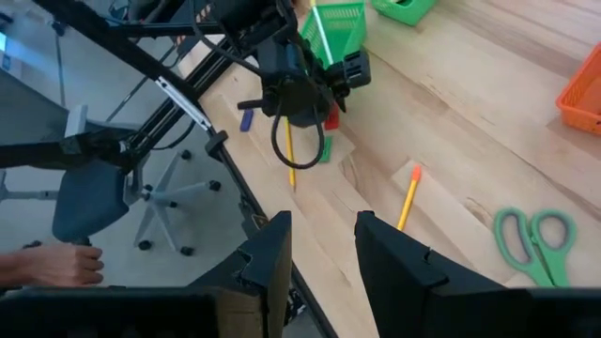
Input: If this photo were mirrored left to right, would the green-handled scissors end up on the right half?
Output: no
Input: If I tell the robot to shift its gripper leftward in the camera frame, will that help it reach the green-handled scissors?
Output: no
